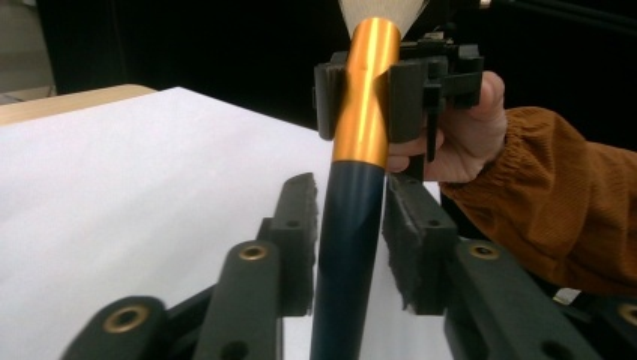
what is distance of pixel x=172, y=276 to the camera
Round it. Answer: 24 centimeters.
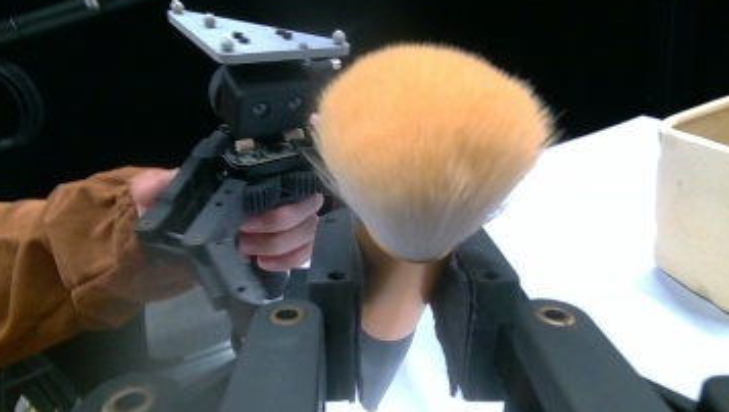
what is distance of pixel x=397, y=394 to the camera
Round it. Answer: 28 centimeters.
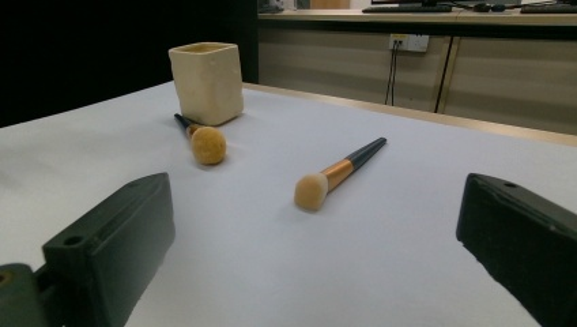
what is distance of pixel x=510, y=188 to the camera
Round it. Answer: 7 centimeters.
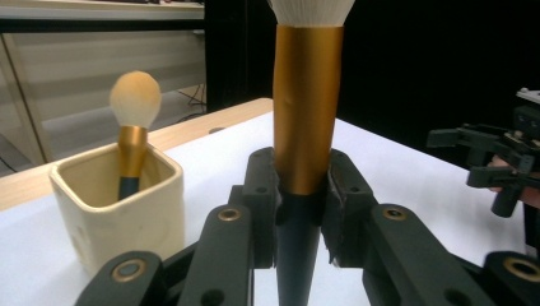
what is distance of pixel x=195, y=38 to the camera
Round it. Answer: 175 centimeters.
